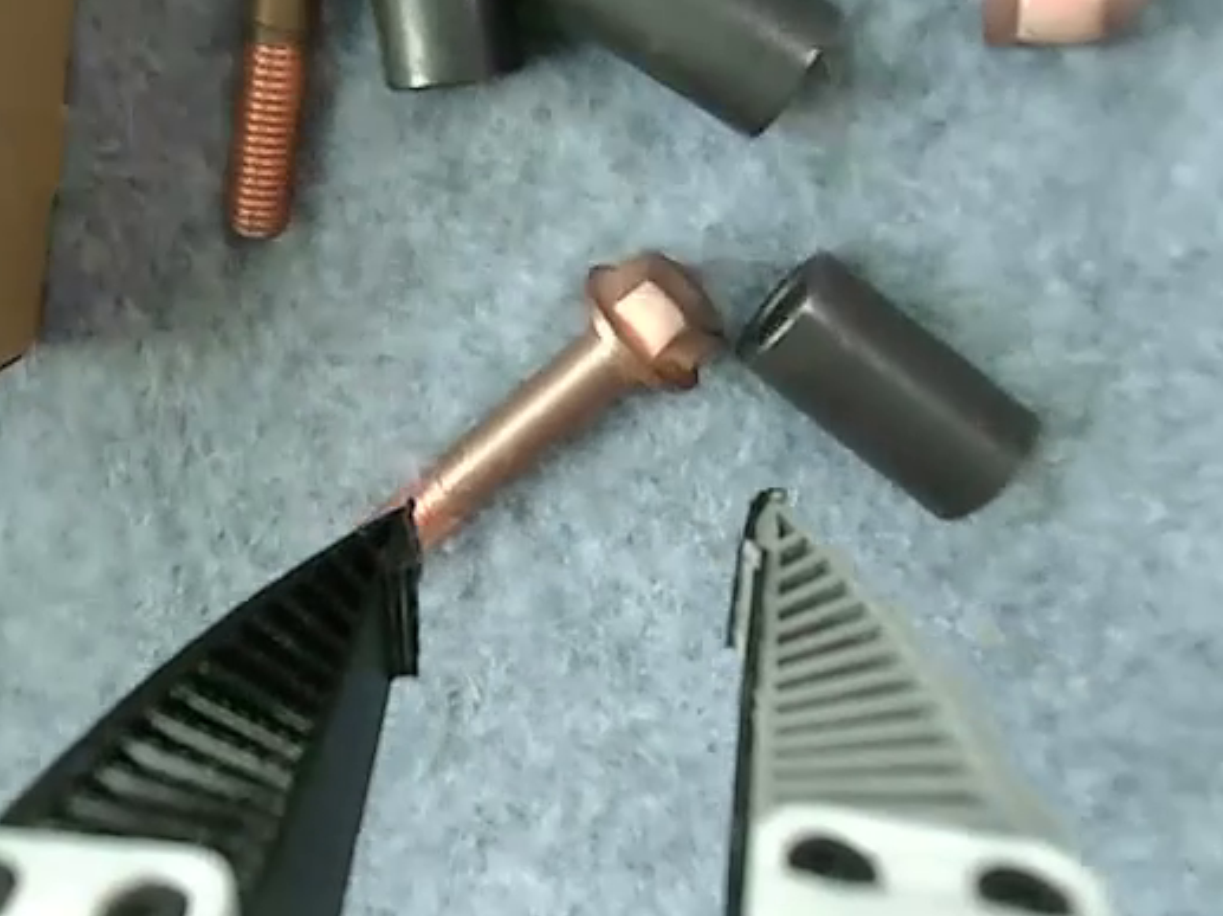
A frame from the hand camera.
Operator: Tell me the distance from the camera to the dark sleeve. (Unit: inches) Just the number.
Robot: 5
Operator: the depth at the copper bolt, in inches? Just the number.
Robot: 6
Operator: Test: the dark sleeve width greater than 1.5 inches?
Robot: No.
